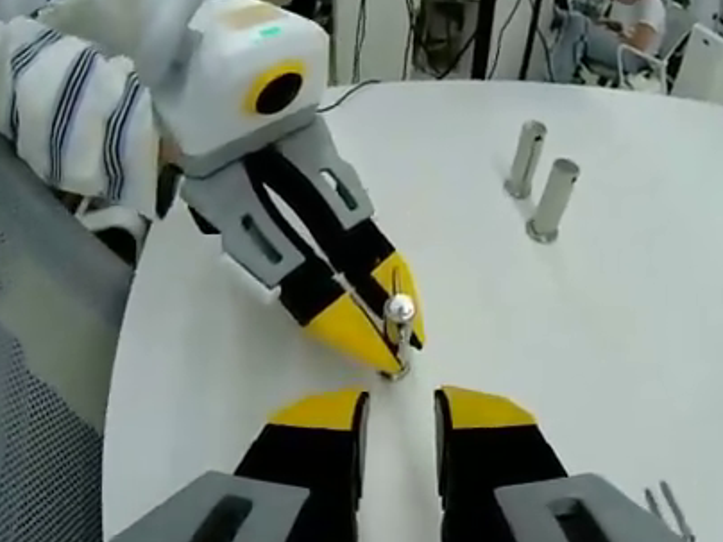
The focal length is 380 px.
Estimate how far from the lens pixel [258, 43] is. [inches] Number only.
4
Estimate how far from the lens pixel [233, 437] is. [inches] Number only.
7
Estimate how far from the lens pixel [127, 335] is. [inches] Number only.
9
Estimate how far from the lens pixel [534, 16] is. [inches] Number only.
54
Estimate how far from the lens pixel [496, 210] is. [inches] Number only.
11
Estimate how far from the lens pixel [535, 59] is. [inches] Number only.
64
